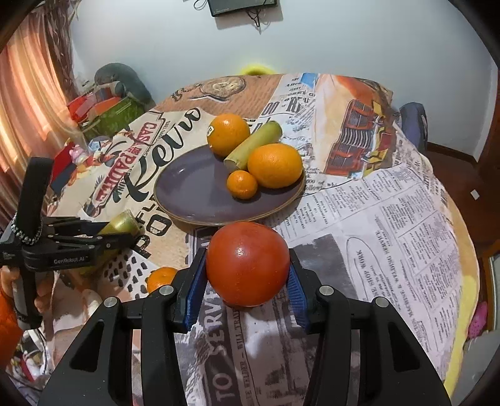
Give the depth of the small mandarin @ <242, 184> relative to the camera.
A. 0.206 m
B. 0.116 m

A.

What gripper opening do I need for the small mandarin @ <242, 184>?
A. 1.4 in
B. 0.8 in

A.

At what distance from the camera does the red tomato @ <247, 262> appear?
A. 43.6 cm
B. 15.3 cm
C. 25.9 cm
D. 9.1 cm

D.

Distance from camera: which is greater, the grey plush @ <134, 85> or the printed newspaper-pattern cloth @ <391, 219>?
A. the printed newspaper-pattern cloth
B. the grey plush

B.

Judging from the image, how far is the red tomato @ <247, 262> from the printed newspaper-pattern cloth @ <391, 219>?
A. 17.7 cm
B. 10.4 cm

A.

